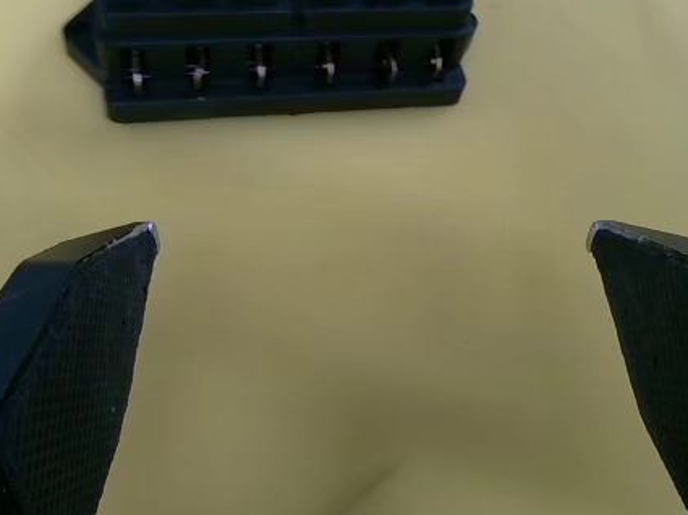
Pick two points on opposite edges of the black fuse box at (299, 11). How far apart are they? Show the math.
Physical size: about 10.1 cm
Opposite edges: (68, 23), (472, 3)
Size in pixels = sqrt((472 - 68)^2 + (23 - 3)^2) = 404 px
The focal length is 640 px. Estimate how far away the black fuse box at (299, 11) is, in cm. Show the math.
Distance from the camera = focal length * physical size / size in pixels = 640 * 10.1 / 404 = 16.0 cm
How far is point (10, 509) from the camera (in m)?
0.06
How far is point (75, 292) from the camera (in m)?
0.07
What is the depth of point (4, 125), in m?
0.16
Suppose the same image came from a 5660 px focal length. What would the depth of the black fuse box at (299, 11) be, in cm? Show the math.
Distance from the camera = focal length * physical size / size in pixels = 5660 * 10.1 / 404 = 141.5 cm
